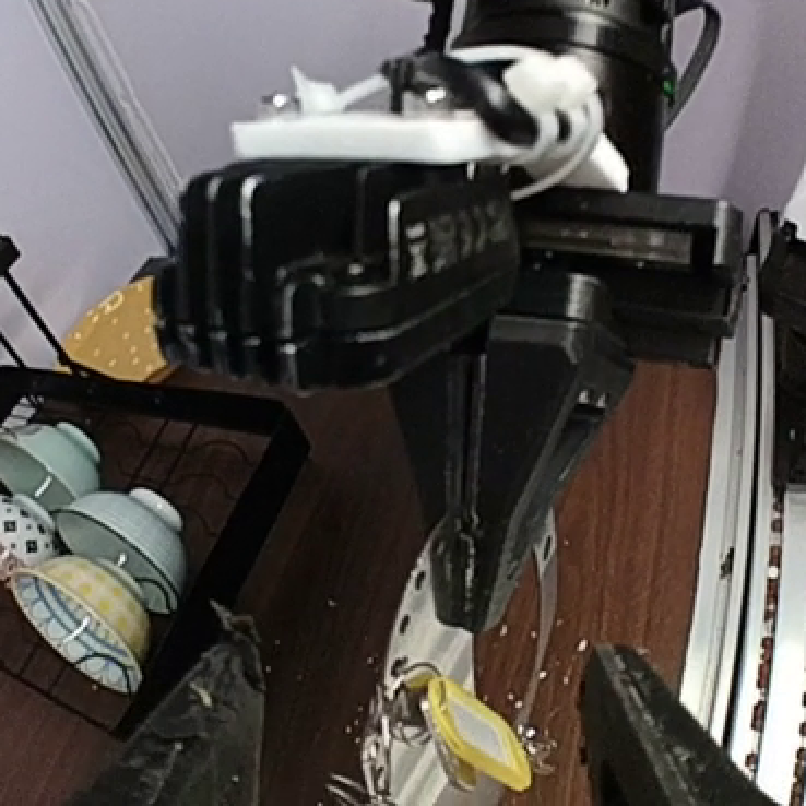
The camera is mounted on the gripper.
Query: wrist camera vertical offset from the gripper axis to the yellow tag at (477, 739)
(A) up by 2.7 inches
(B) down by 2.7 inches
Result: B
Query: In this wrist-cam shot, is the yellow tag at (477, 739) on the left or the right side of the fingers?
(A) left
(B) right
Result: B
Query: What is the forward (approach-axis) distance from the jaw tips to the yellow tag at (477, 739)?
(A) 4.2 inches
(B) 0.6 inches
(C) 1.2 inches
(D) 2.2 inches
Result: C
